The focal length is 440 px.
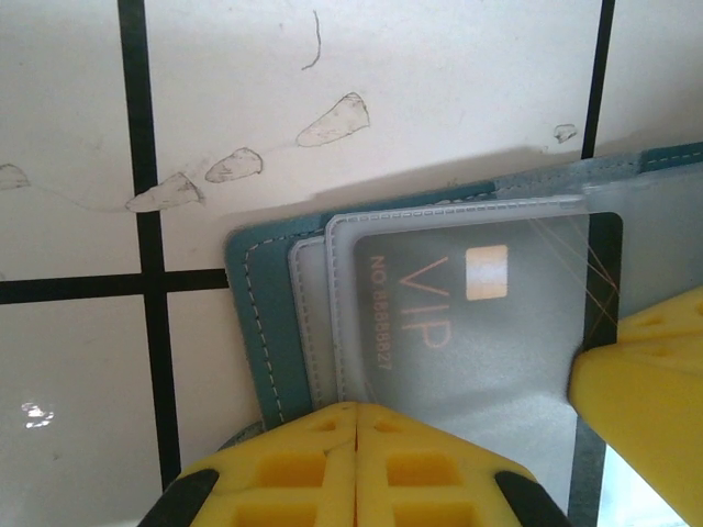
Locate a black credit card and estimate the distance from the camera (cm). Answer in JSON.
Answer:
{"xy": [473, 329], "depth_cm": 9.7}

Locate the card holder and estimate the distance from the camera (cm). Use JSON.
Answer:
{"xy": [249, 306], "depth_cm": 8.3}

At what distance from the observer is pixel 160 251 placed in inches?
3.09

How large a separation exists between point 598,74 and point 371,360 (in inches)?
3.38

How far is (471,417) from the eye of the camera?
10.1cm

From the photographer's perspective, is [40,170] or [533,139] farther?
[533,139]

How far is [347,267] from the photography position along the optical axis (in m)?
0.086

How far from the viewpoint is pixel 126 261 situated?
0.252 ft

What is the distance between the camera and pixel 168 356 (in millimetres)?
83

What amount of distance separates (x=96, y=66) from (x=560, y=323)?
106 mm

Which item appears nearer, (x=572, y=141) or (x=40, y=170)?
(x=40, y=170)

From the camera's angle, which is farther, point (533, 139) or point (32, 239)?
point (533, 139)

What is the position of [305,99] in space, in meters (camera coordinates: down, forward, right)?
(-0.031, 0.081, -0.008)

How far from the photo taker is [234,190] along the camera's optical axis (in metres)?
0.080

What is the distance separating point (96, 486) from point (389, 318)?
0.066 metres

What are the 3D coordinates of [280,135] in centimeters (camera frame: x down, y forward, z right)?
(-2.4, 8.1, -1.3)

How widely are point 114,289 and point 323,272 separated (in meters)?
0.038

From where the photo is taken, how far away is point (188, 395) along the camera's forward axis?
86 millimetres

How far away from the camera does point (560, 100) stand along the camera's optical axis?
10.0 cm
